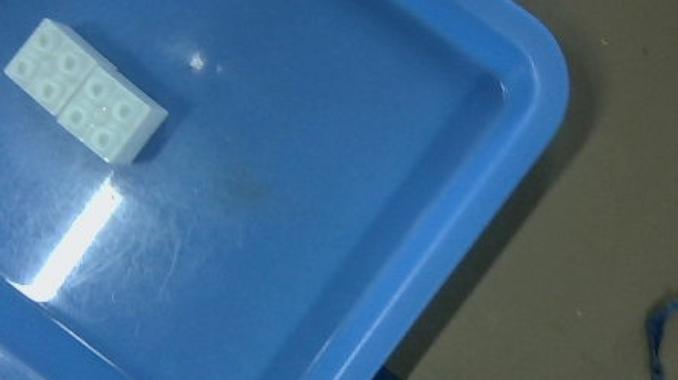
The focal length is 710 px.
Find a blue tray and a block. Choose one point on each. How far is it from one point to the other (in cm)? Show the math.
Blue tray: at (203, 298), depth ~ 33.9 cm
Block: at (111, 114), depth ~ 31.9 cm
Gap in the image plane ~ 9.2 cm
Depth gap = 33.9 - 31.9 = 2.0 cm
Distance = sqrt(gap in the image plane**2 + depth gap**2) = sqrt(9.2**2 + 2.0**2) = 9.4 cm
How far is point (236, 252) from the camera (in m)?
0.337
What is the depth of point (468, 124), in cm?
32.6
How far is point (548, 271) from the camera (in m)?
0.324
